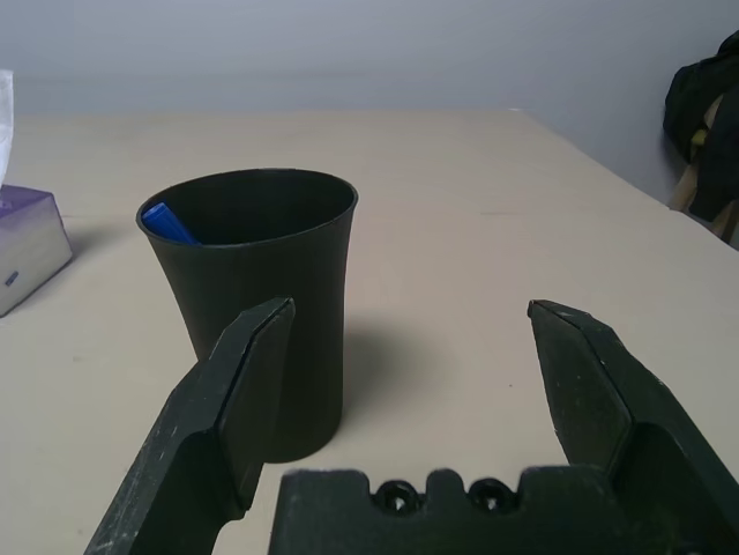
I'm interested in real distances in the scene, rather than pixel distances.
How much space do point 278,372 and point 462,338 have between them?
195 millimetres

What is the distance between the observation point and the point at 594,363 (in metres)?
0.090

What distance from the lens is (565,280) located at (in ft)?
1.147

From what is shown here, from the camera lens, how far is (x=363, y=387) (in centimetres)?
25.0

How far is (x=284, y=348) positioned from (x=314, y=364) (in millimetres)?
74

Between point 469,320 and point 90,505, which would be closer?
point 90,505

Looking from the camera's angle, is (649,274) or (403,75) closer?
(649,274)

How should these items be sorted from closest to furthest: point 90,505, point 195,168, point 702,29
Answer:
point 90,505 → point 195,168 → point 702,29

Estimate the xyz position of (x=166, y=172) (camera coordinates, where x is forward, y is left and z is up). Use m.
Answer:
(0.607, 0.263, 0.137)

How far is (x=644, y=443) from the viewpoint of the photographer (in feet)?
0.254

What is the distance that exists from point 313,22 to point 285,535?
1.384m

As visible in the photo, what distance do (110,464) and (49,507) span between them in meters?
0.026

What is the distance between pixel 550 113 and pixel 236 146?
1.033 metres

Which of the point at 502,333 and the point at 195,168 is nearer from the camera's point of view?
the point at 502,333

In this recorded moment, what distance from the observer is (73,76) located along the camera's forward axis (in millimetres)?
1309

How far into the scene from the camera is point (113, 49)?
1.268 m

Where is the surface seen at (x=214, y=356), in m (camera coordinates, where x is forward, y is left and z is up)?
(0.093, 0.030, -0.017)

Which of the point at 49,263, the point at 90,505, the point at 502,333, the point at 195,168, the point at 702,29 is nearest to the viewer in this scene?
the point at 90,505

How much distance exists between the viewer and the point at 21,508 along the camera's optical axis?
189 mm

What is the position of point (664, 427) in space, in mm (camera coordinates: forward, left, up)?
(75, -50, -25)

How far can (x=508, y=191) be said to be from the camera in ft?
1.734

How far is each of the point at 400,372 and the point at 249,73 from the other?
49.68 inches

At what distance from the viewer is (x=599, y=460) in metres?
0.086
